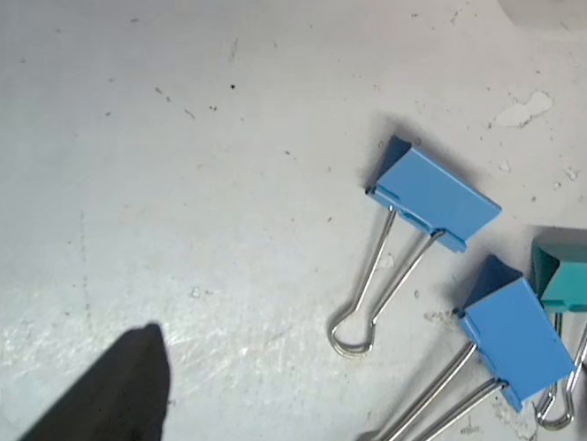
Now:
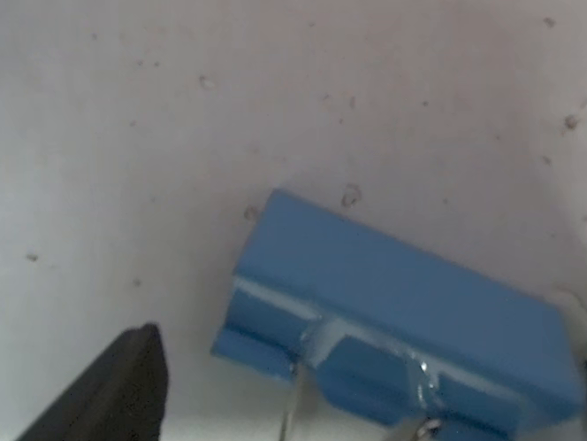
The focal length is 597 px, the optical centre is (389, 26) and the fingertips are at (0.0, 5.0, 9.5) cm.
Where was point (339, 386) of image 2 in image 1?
[415, 207]
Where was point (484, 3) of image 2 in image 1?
[470, 77]
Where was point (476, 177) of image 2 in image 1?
[459, 140]
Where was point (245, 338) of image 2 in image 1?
[380, 189]
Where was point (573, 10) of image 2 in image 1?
[495, 85]
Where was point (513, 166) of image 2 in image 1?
[471, 139]
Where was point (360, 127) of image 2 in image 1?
[425, 115]
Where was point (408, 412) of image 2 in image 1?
[438, 219]
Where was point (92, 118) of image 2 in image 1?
[329, 94]
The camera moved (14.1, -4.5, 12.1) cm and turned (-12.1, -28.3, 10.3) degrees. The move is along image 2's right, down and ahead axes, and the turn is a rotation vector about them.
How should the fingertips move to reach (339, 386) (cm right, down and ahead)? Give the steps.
Same point in image 1: (415, 207)
Lens distortion: small
Without the rotation = (415, 207) rotated by (12.1, 28.3, -10.3) degrees = (762, 55)
Disparity in x = 762 - 339 = 423 px
Pixels from centre = 762 - 389 = 373 px
Depth = (focal length * move right - pixels from centre * move ahead) / disparity = (597 * 14.1 - 373 * 12.1) / 423 = (8417.7 - 4513.3) / 423 = 3904.4 / 423 = 9.2 cm
Right of the camera ~ -0.8 cm
Down from the camera ~ 5.2 cm
Offset = (right, down, depth) - fingertips = (-0.8, 5.2, 9.2) - (0.0, 5.0, 9.5) = (-0.8, 0.2, -0.3) cm
Would closing now pinch that exact spot? yes
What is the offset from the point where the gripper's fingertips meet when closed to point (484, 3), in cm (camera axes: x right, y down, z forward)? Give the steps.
Same point in image 1: (470, 77)
Lens distortion: small
Without the rotation = (470, 77) rotated by (12.1, 28.3, -10.3) degrees = (822, -105)
Disparity in x = 822 - 484 = 338 px
Pixels from centre = 822 - 389 = 433 px
Depth = (focal length * move right - pixels from centre * move ahead) / disparity = (597 * 14.1 - 433 * 12.1) / 338 = (8417.7 - 5239.3) / 338 = 3178.4 / 338 = 9.4 cm
Right of the camera = (x - centre x) * depth / focal length = (484 - 389) * 9.4 / 597 = 1.5 cm
Down from the camera = (y - centre y) * depth / focal length = (3 - 26) * 9.4 / 597 = -0.4 cm
Offset = (right, down, depth) - fingertips = (1.5, -0.4, 9.4) - (0.0, 5.0, 9.5) = (1.5, -5.4, -0.1) cm
Would closing now pinch that exact spot? no
